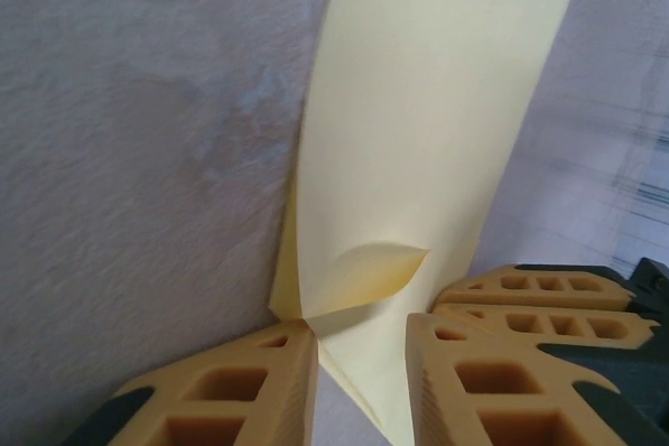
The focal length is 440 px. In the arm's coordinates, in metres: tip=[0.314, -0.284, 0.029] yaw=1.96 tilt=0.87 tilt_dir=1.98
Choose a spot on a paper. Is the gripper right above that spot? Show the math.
Paper: at (449, 0)
Spot straight below the gripper: (319, 309)
Offset right in the image: about 0.045 m
Offset up in the image: about 0.064 m
Image right, in the arm's axes = (cos(yaw), sin(yaw)) = (cos(1.96), sin(1.96)) = (-0.379, 0.925)
Image up, in the arm's axes = (-sin(yaw), cos(yaw)) = (-0.925, -0.379)
Move = offset right * image right + offset up * image up = 0.045 * (-0.379, 0.925) + 0.064 * (-0.925, -0.379) = (-0.076, 0.017) m
Target = tip + move = (0.314, -0.284) + (-0.076, 0.017) = (0.238, -0.267) m
Length of the move = sqrt((-0.076)^2 + 0.017^2) = 0.078 m
Lined up (within 0.02 m)? 0.078 >= 0.02, so no
